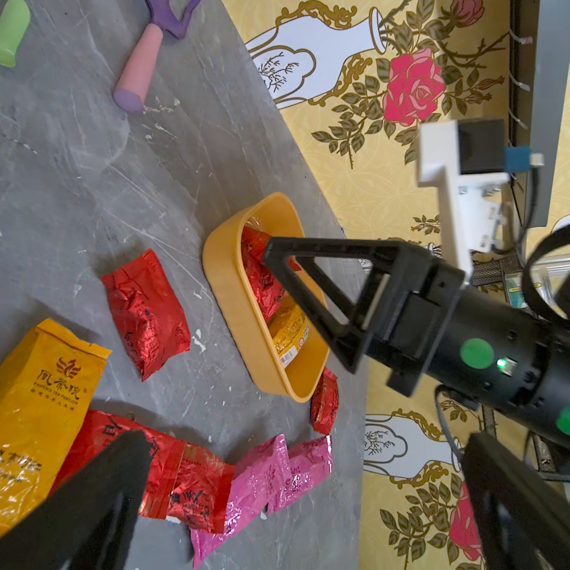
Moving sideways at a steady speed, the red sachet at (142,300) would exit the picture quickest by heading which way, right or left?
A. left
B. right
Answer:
A
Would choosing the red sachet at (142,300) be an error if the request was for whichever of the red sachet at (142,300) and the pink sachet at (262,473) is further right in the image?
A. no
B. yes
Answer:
B
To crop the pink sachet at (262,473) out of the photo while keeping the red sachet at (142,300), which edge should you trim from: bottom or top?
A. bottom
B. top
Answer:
A
